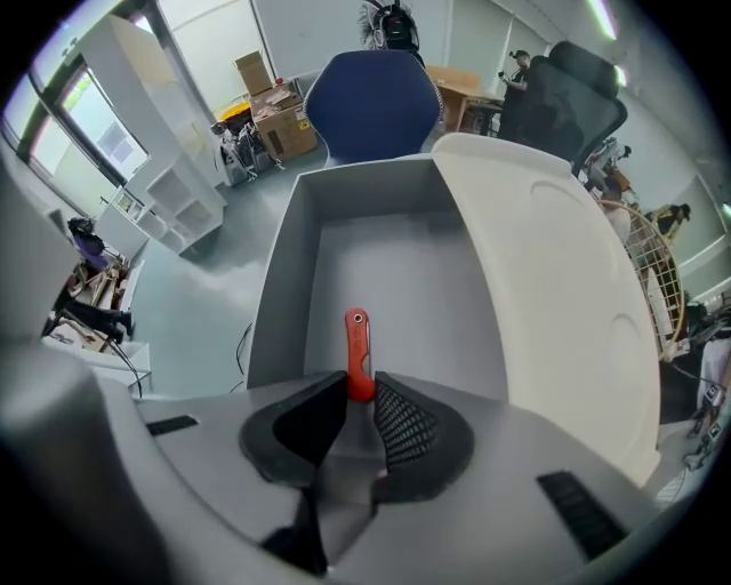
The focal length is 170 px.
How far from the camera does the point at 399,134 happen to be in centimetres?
49.7

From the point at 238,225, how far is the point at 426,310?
4.904 ft

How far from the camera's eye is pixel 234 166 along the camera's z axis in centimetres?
126.8

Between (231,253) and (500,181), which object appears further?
(231,253)

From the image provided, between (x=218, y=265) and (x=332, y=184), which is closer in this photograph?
(x=332, y=184)

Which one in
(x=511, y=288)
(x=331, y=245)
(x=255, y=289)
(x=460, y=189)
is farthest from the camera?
(x=255, y=289)

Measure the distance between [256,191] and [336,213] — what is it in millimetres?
1578

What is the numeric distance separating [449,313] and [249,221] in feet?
4.78

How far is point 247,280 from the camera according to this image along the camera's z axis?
0.96m

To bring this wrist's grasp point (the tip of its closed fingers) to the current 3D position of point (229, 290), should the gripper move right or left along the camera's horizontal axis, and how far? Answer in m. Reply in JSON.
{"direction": "left", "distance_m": 0.847}

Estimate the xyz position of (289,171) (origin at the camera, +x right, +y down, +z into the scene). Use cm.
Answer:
(-64.3, -103.4, 127.6)

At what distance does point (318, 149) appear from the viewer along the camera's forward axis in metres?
1.38

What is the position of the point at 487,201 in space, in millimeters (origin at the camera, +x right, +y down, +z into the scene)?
(75, -53, 84)

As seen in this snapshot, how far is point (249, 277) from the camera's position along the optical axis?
38.01 inches

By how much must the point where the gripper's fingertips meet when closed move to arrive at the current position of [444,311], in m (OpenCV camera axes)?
(0.070, -0.036, 0.018)

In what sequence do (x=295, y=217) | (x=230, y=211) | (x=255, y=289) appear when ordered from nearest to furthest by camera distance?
(x=295, y=217)
(x=255, y=289)
(x=230, y=211)

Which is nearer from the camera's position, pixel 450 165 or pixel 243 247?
pixel 450 165

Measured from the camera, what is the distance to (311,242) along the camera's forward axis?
0.15 metres

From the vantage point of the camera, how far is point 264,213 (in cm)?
113.0

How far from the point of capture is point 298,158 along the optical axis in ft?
4.40

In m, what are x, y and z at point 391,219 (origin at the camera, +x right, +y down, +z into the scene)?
(0.028, -0.068, 0.161)

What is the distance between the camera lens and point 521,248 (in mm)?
73

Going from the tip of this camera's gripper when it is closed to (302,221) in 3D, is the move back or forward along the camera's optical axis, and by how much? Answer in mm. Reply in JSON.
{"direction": "forward", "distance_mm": 25}

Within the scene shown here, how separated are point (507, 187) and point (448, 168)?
0.147 feet

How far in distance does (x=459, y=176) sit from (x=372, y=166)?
6.5cm

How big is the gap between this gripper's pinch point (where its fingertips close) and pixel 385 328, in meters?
0.04

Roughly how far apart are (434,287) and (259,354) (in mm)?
129
